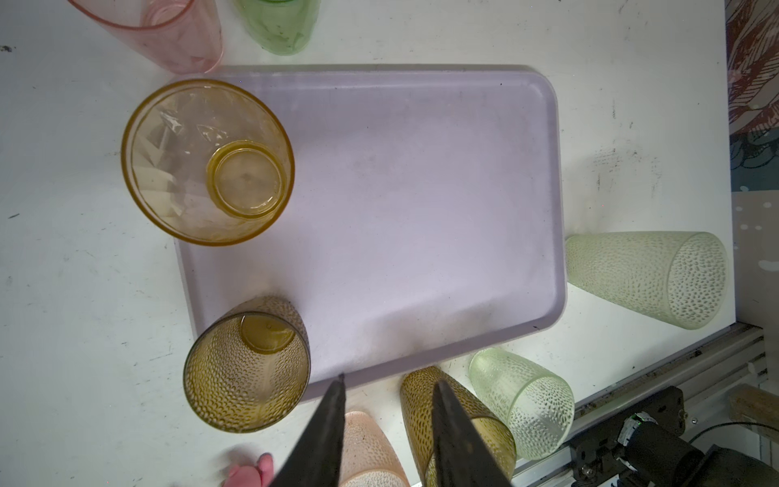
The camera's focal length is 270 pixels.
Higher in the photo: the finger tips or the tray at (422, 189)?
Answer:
the tray at (422, 189)
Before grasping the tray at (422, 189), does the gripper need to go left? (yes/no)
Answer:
no
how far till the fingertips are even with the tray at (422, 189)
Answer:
20.4 cm
